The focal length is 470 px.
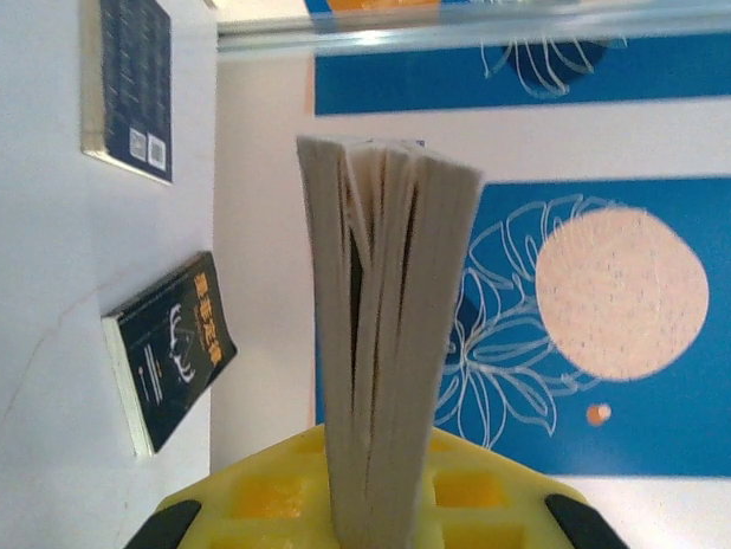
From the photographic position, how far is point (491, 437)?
65.6 centimetres

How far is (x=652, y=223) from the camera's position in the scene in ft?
2.15

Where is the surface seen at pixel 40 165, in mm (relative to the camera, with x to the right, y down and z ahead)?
(-236, -80, 335)

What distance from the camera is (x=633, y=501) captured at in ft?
2.08

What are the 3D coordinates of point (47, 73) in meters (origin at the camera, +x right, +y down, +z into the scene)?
(-0.237, -0.149, 0.343)

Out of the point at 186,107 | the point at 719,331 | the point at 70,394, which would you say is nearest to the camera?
the point at 70,394

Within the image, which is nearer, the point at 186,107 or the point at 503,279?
the point at 186,107

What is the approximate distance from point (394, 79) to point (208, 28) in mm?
270

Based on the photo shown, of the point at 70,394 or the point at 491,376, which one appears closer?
the point at 70,394

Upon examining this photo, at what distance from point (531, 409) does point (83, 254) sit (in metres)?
0.58

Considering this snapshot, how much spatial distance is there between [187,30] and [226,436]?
1.816 ft

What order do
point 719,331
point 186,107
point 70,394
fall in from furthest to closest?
point 719,331, point 186,107, point 70,394

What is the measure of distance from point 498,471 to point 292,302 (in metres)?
0.64

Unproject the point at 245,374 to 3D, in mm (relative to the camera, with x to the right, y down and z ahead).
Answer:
(-178, 149, 691)

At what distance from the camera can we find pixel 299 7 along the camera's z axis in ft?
2.16

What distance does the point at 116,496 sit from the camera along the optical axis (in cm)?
41.3

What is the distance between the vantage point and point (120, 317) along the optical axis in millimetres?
407

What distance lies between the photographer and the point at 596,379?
648mm

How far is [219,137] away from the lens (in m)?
0.72

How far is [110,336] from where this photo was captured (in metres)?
0.41

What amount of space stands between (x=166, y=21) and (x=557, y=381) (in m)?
0.66

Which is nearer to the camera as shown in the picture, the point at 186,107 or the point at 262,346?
the point at 186,107

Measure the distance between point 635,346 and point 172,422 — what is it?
0.60 m
